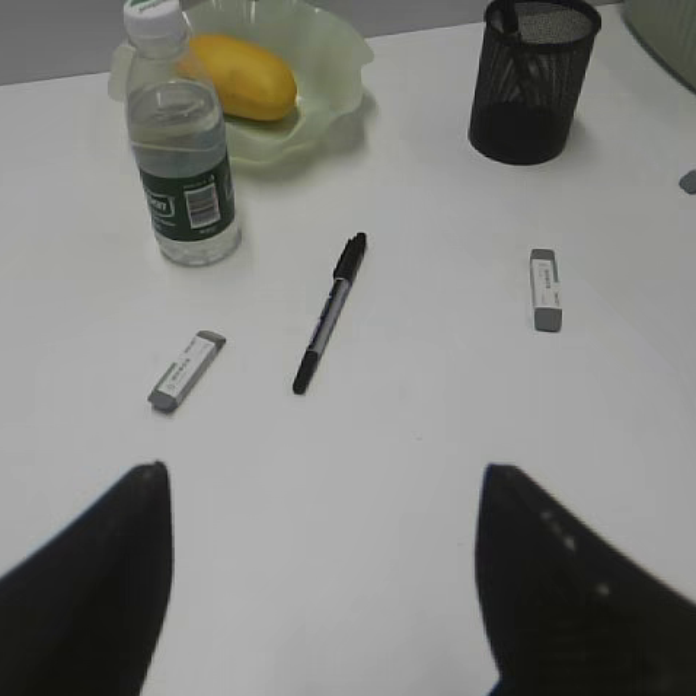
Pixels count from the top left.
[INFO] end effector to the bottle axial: 33.2 centimetres.
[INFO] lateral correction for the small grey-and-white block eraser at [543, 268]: Right.
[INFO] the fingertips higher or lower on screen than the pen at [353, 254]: Lower.
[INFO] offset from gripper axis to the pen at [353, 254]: Right: 2.7 centimetres, down: 5.8 centimetres.
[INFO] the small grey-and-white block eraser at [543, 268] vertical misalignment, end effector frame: Down: 6.3 centimetres.
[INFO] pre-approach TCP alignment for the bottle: Left: 8.2 centimetres, up: 4.3 centimetres.
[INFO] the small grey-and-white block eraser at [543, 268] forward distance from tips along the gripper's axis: 35.2 centimetres.
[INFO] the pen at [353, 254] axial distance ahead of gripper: 37.1 centimetres.
